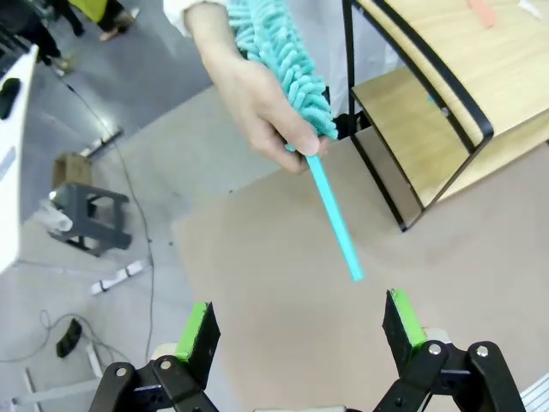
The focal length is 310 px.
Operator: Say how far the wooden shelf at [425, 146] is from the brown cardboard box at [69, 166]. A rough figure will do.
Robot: Approximately 206 cm.
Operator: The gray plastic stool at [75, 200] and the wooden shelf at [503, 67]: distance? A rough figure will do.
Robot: Approximately 168 cm.
